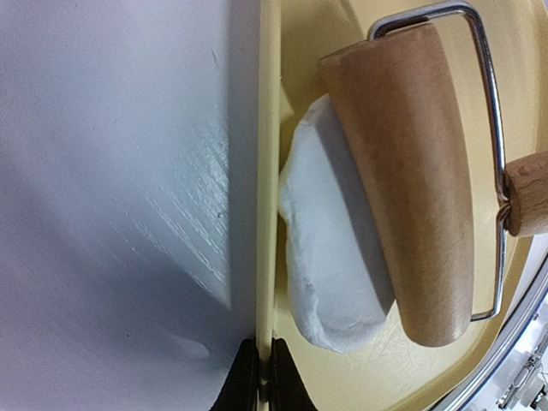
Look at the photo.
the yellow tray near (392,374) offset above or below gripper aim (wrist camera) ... down: 0.07m
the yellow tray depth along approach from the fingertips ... 0.02m
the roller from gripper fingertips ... 0.09m
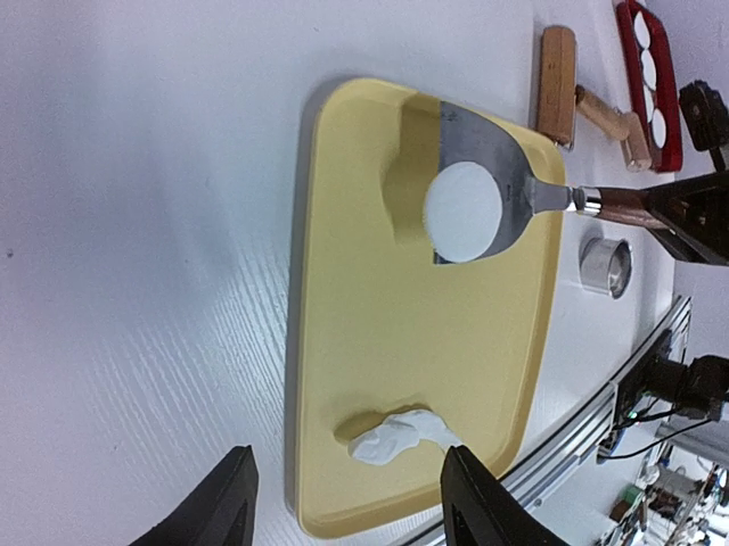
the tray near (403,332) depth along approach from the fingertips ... 0.14m
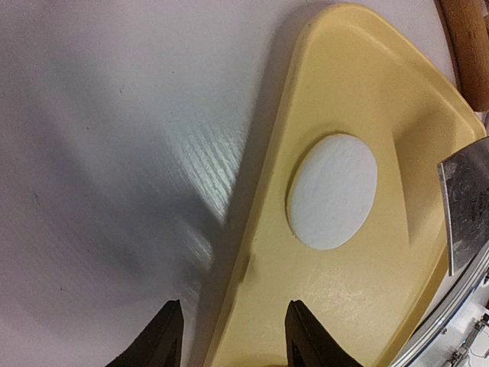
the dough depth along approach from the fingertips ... 0.04m
